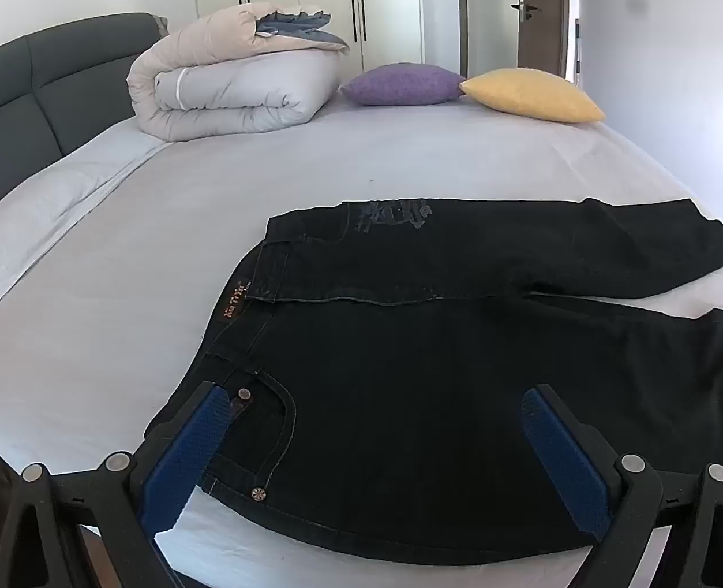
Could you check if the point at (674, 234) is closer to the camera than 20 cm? no
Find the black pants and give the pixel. (443, 350)
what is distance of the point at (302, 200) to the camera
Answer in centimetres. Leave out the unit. 59.1
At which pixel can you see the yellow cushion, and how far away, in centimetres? (530, 93), 85.5 cm
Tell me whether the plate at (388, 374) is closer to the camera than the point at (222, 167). plate not visible
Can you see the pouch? no
